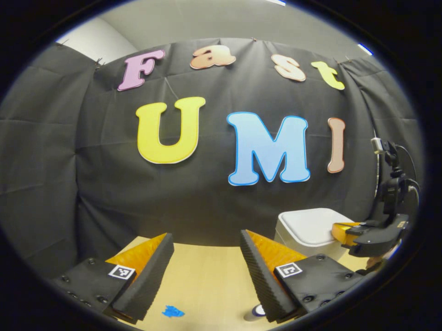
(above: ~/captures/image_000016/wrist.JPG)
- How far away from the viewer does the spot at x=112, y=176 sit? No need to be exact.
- Roughly 0.62 meters.
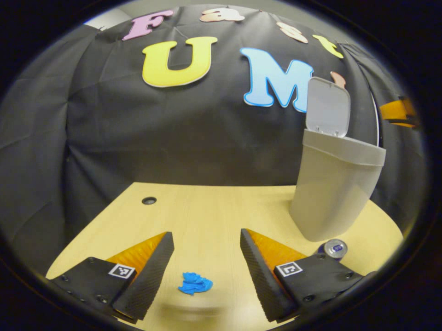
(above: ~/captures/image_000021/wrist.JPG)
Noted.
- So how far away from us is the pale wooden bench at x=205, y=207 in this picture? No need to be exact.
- Roughly 0.47 meters.
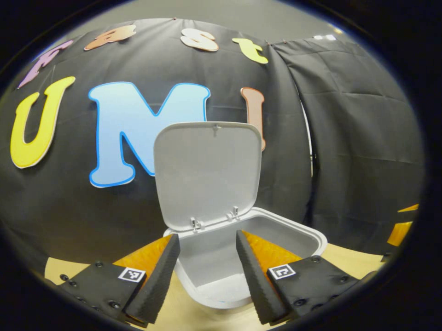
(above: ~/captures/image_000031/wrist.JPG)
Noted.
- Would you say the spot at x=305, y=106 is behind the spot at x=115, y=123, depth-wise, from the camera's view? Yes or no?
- Yes.
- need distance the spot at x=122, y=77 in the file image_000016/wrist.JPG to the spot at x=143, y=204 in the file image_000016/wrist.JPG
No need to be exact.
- Roughly 0.93 meters.
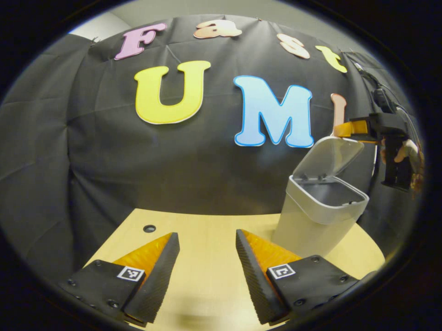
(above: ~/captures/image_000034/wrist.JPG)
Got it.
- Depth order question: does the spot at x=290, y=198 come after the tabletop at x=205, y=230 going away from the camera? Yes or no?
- No.
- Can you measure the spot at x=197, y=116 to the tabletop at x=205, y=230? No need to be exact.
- Roughly 0.55 meters.
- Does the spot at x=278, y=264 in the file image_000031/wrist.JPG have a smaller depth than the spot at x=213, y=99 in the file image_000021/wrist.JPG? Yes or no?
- Yes.
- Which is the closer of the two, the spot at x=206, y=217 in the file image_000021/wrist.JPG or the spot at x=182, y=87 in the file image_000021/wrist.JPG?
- The spot at x=206, y=217 in the file image_000021/wrist.JPG.
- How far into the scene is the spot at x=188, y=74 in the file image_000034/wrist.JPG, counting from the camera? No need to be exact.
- Roughly 0.52 meters.
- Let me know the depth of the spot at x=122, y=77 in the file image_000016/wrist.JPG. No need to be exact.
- Roughly 0.64 meters.
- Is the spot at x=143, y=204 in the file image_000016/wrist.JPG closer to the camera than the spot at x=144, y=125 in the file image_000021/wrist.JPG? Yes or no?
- No.
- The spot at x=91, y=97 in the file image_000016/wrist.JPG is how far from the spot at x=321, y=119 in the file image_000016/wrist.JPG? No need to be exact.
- Roughly 1.47 meters.
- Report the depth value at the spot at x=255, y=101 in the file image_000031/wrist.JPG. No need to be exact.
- Roughly 0.61 meters.
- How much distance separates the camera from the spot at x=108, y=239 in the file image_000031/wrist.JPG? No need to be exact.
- Roughly 0.30 meters.
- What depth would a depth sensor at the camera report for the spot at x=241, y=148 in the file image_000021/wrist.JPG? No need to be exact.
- Roughly 0.59 meters.
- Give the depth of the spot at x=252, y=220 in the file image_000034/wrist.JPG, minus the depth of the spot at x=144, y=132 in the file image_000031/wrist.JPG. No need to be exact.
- 0.30 meters.
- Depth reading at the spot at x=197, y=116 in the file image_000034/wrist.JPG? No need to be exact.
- Roughly 0.56 meters.
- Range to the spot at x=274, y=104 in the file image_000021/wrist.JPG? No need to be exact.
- Roughly 0.53 meters.
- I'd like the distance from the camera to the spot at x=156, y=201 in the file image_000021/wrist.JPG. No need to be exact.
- Roughly 0.48 meters.
